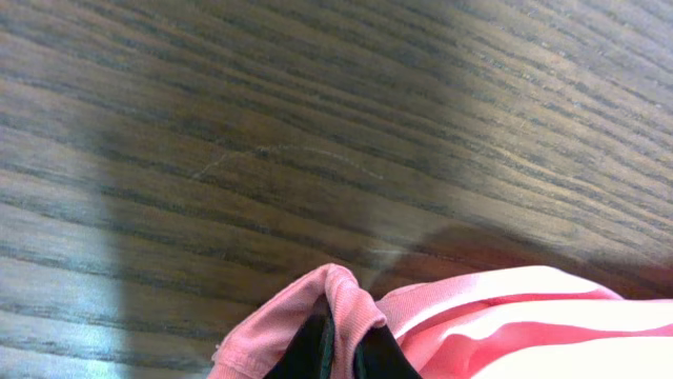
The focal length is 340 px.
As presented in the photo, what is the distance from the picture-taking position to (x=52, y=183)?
7.8cm

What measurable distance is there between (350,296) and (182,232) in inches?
1.80

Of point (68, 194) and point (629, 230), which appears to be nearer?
point (68, 194)

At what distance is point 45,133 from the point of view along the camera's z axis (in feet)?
0.250

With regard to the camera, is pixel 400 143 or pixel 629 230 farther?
pixel 629 230

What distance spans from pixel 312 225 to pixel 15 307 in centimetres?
7.3

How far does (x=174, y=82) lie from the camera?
0.267ft

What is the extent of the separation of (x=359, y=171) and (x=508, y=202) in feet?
0.172

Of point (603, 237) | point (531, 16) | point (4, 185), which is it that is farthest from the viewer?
point (603, 237)

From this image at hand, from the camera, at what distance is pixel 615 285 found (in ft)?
0.424

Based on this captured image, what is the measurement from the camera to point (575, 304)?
12.1 centimetres

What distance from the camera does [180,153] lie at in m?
0.084

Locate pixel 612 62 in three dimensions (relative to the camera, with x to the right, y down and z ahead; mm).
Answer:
(92, -43, 113)

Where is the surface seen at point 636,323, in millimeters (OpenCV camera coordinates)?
(114, 51, 130)

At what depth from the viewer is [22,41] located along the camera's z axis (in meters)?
0.073

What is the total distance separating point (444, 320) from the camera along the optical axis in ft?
0.355

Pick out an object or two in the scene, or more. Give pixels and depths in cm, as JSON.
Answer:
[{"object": "T-shirt", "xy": [505, 326], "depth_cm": 11.6}]

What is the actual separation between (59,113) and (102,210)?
0.024 meters
